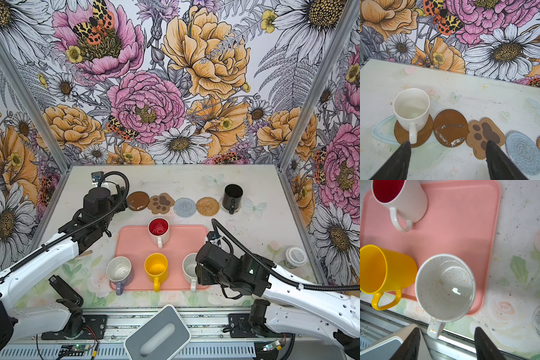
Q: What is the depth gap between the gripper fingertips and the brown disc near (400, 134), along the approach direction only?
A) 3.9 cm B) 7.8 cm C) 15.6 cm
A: C
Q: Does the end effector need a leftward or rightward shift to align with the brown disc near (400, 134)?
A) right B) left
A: B
